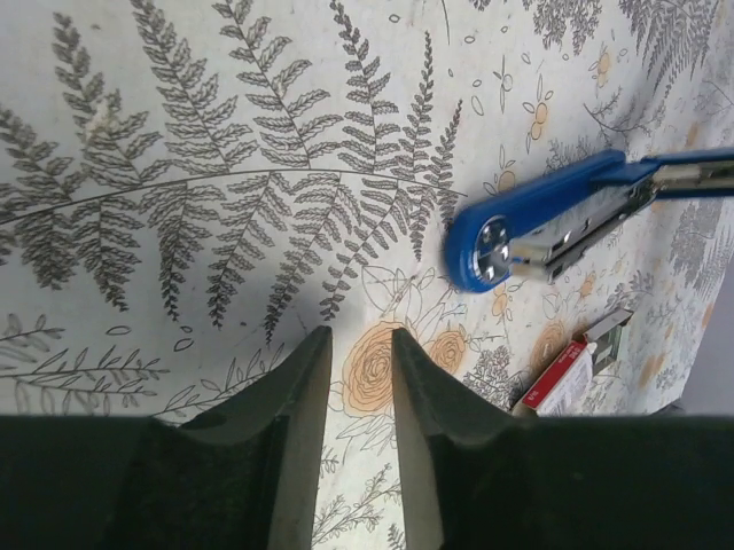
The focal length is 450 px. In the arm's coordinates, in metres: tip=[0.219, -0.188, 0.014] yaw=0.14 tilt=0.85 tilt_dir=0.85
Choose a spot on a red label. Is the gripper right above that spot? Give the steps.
Red label: pixel (559, 367)
Where the gripper would land: (341, 327)
Error right in the image: about 0.158 m
Error up in the image: about -0.076 m
Image right, in the arm's axes = (cos(yaw), sin(yaw)) = (cos(0.14), sin(0.14)) = (0.990, 0.140)
Image up, in the arm's axes = (-sin(yaw), cos(yaw)) = (-0.140, 0.990)
Move = error right * image right + error up * image up = 0.158 * (0.990, 0.140) + (-0.076) * (-0.140, 0.990) = (0.167, -0.053) m
Goal = tip + move = (0.219, -0.188) + (0.167, -0.053) = (0.386, -0.241) m
Length of the move = sqrt(0.167^2 + (-0.053)^2) = 0.175 m
Lined up (within 0.02 m)? 0.175 >= 0.02, so no
